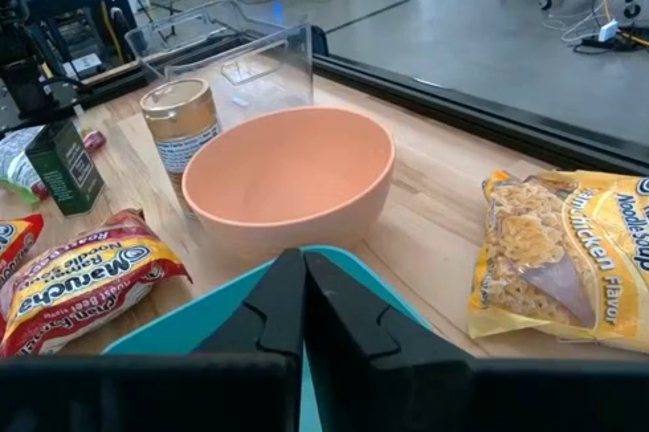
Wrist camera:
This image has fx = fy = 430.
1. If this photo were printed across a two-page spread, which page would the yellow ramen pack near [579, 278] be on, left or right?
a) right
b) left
a
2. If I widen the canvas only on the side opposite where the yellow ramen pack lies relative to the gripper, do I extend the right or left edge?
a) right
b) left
b
